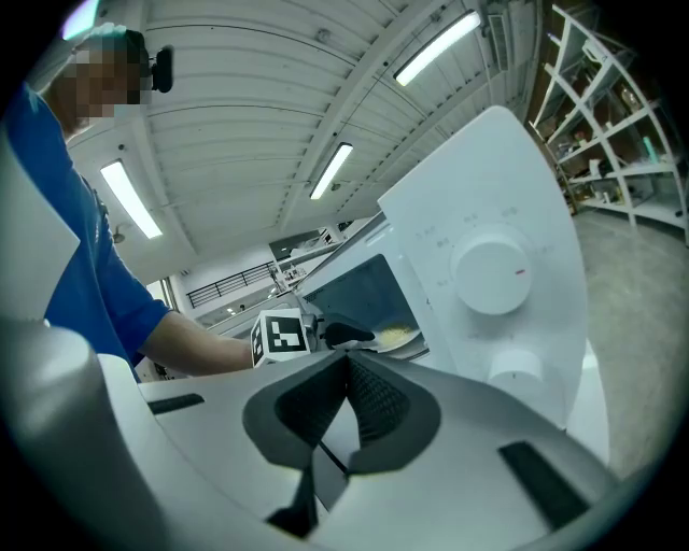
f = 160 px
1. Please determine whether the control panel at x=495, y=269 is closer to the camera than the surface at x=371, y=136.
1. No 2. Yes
2
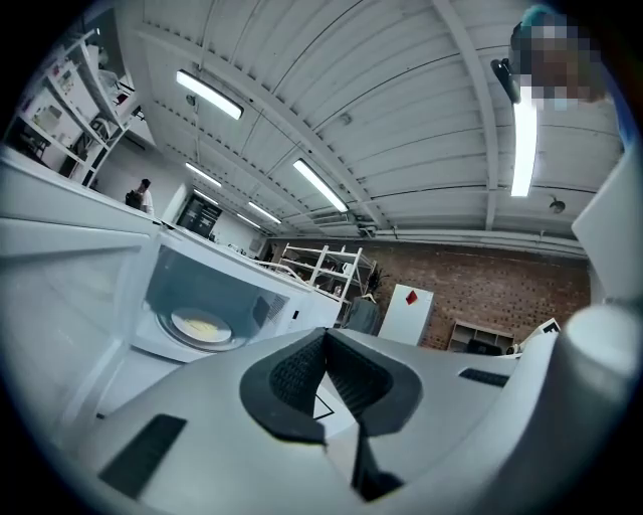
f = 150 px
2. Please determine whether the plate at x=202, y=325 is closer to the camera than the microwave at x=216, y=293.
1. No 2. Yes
2
